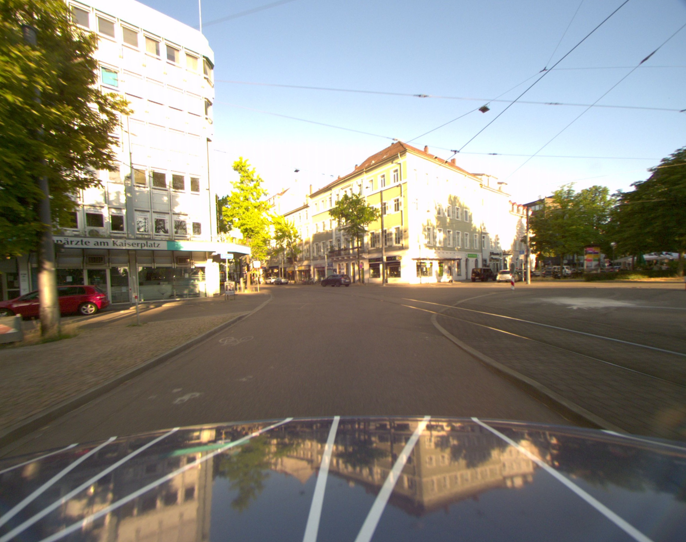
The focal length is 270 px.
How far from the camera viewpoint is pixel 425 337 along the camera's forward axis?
7.21 metres

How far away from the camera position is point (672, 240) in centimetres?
2674

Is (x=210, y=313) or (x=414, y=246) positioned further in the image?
(x=414, y=246)

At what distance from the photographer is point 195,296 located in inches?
770

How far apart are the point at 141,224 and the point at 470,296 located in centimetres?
2443

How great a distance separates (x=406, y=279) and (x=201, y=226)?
24504 millimetres

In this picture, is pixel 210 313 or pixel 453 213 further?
pixel 453 213

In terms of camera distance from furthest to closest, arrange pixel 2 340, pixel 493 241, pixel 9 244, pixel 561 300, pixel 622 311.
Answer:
1. pixel 493 241
2. pixel 561 300
3. pixel 622 311
4. pixel 9 244
5. pixel 2 340

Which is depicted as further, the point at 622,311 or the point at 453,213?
the point at 453,213

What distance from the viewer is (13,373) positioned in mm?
4825

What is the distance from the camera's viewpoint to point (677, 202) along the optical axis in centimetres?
2651

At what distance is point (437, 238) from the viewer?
38899mm

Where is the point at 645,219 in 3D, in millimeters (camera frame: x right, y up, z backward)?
(27742, 4625, -25369)

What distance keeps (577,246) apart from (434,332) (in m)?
46.2

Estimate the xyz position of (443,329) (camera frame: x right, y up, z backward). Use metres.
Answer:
(3.03, -1.77, -8.06)

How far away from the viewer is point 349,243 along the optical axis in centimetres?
4432

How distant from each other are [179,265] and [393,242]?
26.2 meters

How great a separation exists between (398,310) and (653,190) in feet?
91.2

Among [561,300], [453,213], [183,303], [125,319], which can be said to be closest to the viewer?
[125,319]

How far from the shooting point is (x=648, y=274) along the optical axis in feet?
87.4

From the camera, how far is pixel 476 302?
13.2 meters

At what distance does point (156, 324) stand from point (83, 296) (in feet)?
18.2

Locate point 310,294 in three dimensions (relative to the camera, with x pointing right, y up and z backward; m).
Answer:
(-2.76, -1.98, -22.30)
